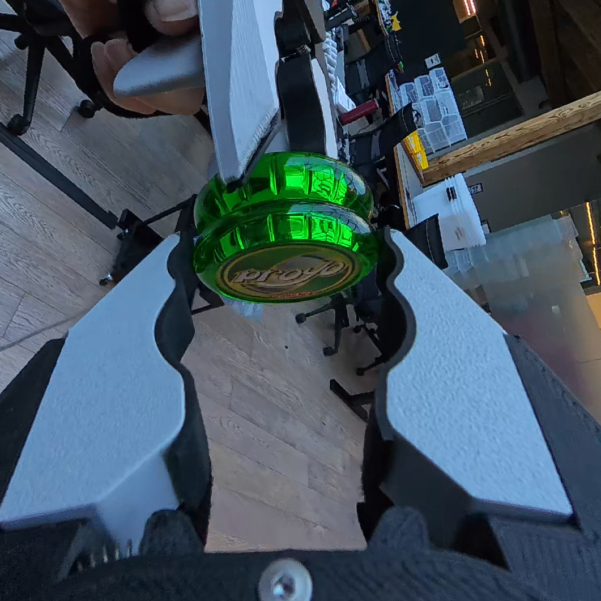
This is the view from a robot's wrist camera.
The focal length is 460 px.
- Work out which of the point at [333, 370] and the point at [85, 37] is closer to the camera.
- the point at [85, 37]
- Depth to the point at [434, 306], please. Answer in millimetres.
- approx. 99 mm
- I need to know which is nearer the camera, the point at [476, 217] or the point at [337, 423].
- the point at [337, 423]
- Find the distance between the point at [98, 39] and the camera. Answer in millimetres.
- approx. 206 mm
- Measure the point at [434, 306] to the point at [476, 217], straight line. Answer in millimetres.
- approx. 3916 mm
